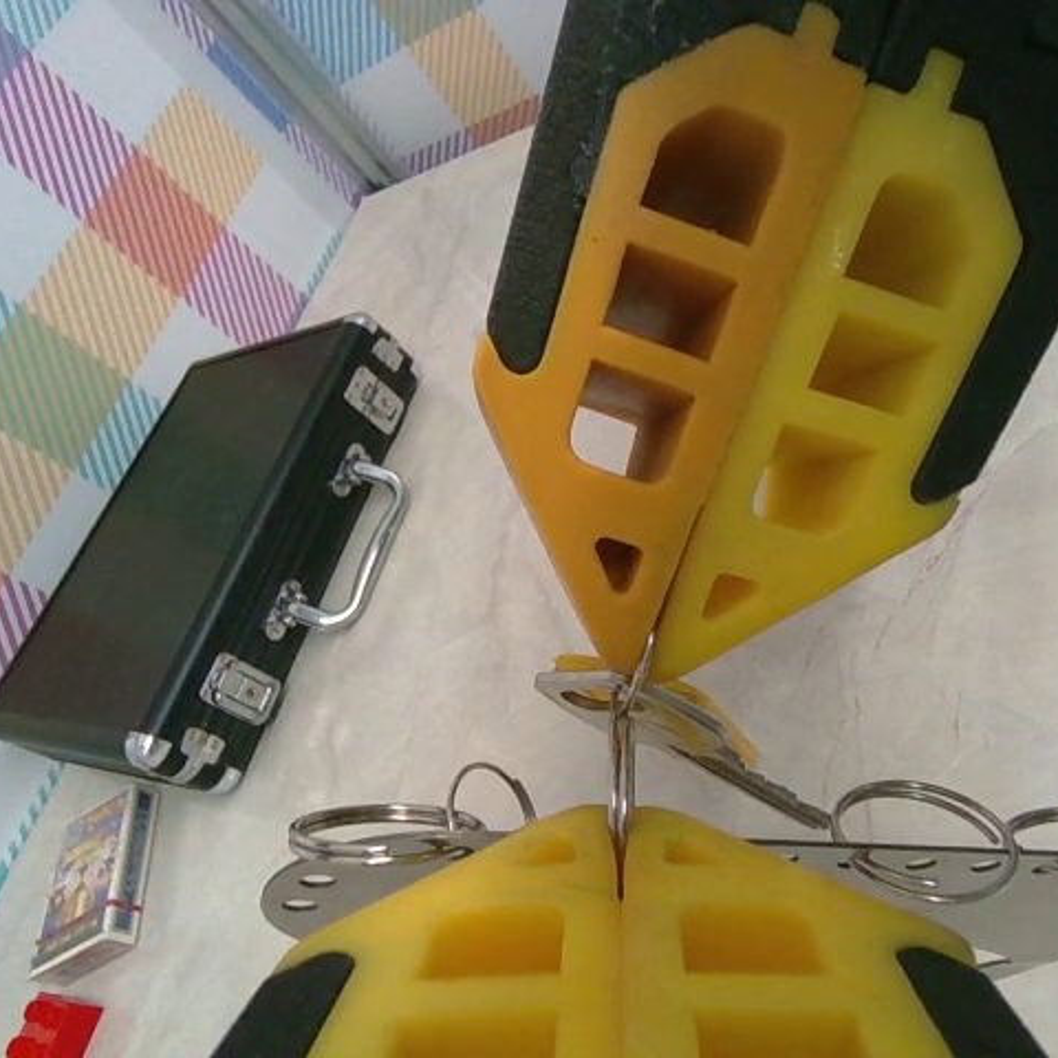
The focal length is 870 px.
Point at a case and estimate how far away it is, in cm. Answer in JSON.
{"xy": [186, 552], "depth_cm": 50.2}
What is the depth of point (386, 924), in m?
0.07
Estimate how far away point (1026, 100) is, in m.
0.08
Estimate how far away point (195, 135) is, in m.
0.75
